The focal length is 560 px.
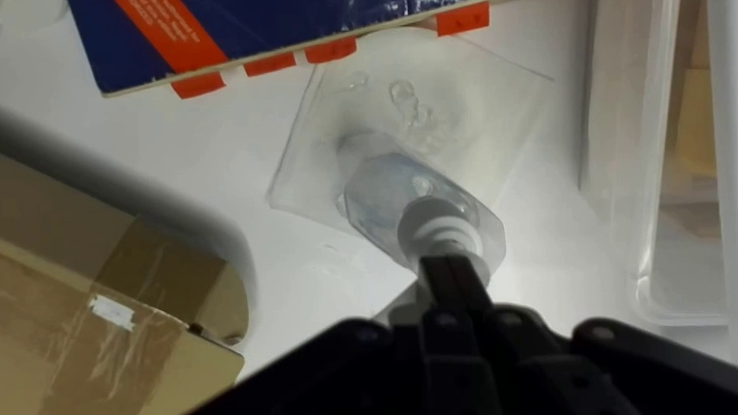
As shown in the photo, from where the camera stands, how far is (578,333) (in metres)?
0.123

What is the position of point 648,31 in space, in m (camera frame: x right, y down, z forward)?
(0.103, -0.065, 0.218)

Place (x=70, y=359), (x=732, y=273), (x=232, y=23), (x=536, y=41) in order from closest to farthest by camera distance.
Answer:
(x=732, y=273)
(x=232, y=23)
(x=70, y=359)
(x=536, y=41)

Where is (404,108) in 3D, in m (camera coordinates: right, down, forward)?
(0.020, -0.056, 0.324)

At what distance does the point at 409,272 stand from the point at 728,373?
0.815ft

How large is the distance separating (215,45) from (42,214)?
124 millimetres

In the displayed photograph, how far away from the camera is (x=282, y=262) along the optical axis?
1.131ft

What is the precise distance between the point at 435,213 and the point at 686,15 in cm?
12.0

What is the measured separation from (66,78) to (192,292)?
138 mm

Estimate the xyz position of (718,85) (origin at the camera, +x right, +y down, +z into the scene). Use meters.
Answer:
(0.123, -0.043, 0.209)

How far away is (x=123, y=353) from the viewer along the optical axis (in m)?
0.290

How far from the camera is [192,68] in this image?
267 mm

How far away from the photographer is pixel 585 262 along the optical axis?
1.178 ft

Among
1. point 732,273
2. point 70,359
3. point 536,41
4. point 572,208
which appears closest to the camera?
point 732,273

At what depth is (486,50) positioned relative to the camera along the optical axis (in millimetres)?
317

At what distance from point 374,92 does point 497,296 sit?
0.152 m

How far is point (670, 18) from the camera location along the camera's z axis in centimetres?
20.8

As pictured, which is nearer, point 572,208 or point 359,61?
point 359,61

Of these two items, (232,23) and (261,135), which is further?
(261,135)

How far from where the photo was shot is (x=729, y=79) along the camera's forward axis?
0.674ft

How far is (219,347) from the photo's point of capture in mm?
296

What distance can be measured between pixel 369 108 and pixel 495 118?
2.84 inches
